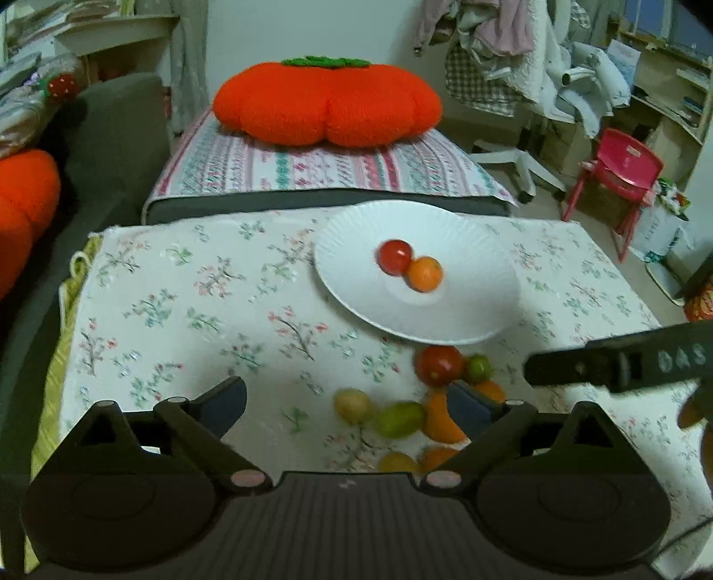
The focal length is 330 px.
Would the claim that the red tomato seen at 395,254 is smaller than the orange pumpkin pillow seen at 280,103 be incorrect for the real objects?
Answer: no
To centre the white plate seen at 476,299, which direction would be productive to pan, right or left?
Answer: right
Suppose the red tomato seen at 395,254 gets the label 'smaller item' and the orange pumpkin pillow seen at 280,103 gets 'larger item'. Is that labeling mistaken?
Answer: no
